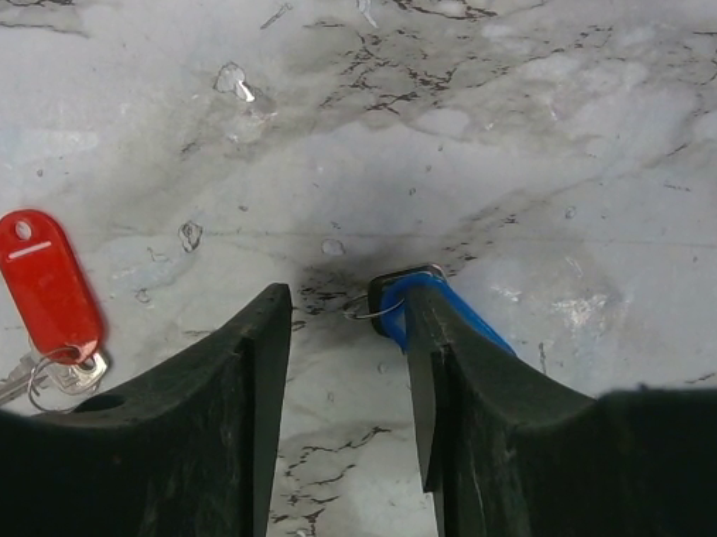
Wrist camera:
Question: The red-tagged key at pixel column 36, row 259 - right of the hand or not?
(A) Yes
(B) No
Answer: B

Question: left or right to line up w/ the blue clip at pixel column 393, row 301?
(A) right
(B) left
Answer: A

